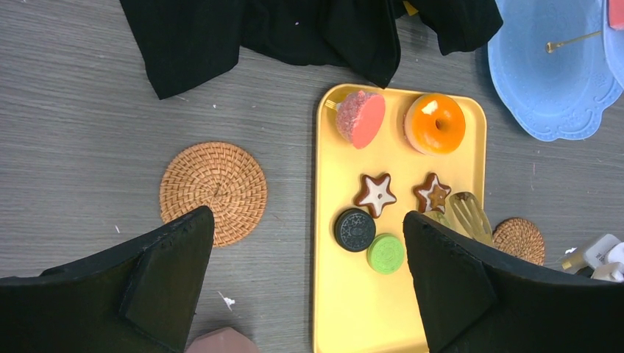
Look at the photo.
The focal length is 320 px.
Q: in the photo, does the black cloth at pixel column 191, row 33 have to go down or up to get to the star cookie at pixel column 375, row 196? Format: JSON
A: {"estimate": "down"}
Q: Consider the woven coaster at pixel column 213, row 176. Is the yellow tray at pixel column 367, row 315 to its right or its left in the image? Format: JSON
A: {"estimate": "right"}
Q: Going from the star cookie at pixel column 375, row 196 to the pink sweet at pixel column 363, row 106, what are the camera-frame left/right, up/down and forward/back distances? [mm] Roughly is fine. Count right and up and forward as positive. Format: JSON
A: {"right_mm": -22, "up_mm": 85, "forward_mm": -54}
